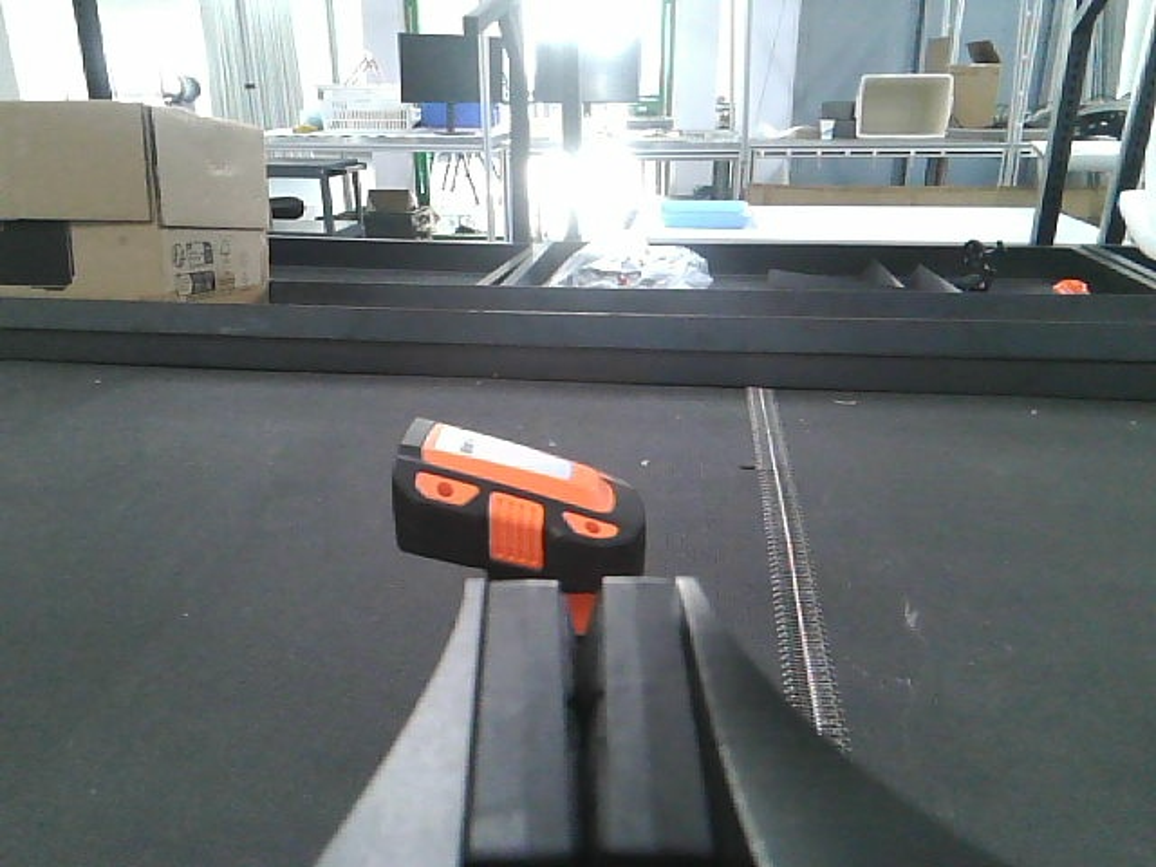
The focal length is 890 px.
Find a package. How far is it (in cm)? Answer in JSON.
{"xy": [138, 203], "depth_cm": 99.8}
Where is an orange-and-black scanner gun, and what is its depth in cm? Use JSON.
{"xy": [492, 504], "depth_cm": 33.4}
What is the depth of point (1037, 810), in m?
0.41
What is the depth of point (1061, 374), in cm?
89.1
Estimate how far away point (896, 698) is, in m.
0.48
